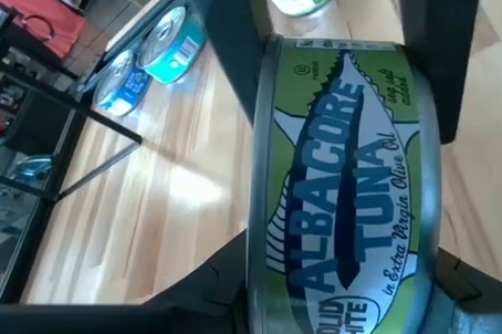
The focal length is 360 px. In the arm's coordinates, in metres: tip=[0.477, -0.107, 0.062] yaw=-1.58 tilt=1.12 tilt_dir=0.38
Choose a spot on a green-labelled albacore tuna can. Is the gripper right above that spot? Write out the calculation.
Green-labelled albacore tuna can: at (343, 186)
Spot straight below the gripper: (410, 289)
Error right in the image ≈ 0.028 m (measured in the arm's xy plane; from this camera angle, the point appears left of the landing spot)
Error up in the image ≈ -0.015 m (measured in the arm's xy plane; from this camera angle, the point appears above the landing spot)
Image right, in the arm's axes = (cos(yaw), sin(yaw)) = (cos(-1.58), sin(-1.58)) = (-0.009, -1.000)
Image up, in the arm's axes = (-sin(yaw), cos(yaw)) = (1.000, -0.009)
Move = error right × image right + error up × image up = 0.028 × (-0.009, -1.000) + (-0.015) × (1.000, -0.009) = (-0.015, -0.028) m
New position = tip + move = (0.477, -0.107) + (-0.015, -0.028) = (0.462, -0.135) m
Distance to move = √((-0.015)² + (-0.028)²) = 0.032 m
Lined up (within 0.02 m)? 0.032 ≥ 0.02, so no
